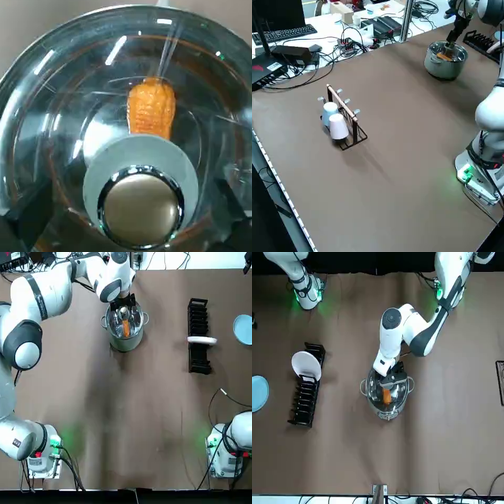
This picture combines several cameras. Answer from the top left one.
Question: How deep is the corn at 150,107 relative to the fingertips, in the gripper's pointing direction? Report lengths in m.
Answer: 0.066

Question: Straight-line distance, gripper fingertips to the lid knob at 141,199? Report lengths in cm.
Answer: 3.9

